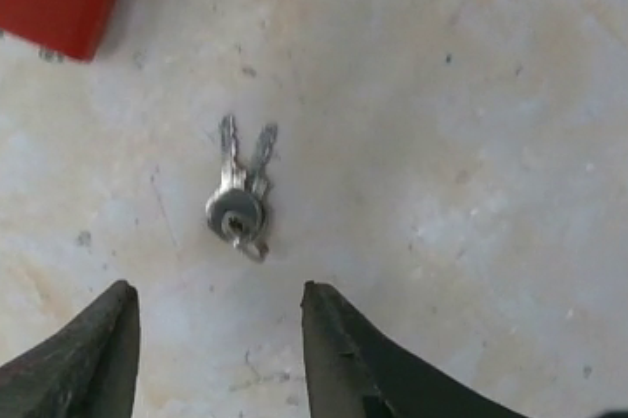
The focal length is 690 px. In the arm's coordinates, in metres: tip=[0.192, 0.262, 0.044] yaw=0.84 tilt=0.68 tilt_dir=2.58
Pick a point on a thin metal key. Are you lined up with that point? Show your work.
Thin metal key: at (236, 211)
Where the gripper would land, going straight down: (244, 249)
Offset right in the image ≈ -0.002 m
Offset up in the image ≈ 0.011 m
Image right, in the arm's axes = (cos(yaw), sin(yaw)) = (cos(0.84), sin(0.84)) = (0.667, 0.745)
Image up, in the arm's axes = (-sin(yaw), cos(yaw)) = (-0.745, 0.667)
Move = offset right × image right + offset up × image up = -0.002 × (0.667, 0.745) + 0.011 × (-0.745, 0.667) = (-0.010, 0.006) m
Target = tip + move = (0.192, 0.262) + (-0.010, 0.006) = (0.182, 0.268) m
Distance to move = √((-0.010)² + 0.006²) = 0.012 m
Lined up (within 0.02 m)? 0.012 < 0.02, so yes
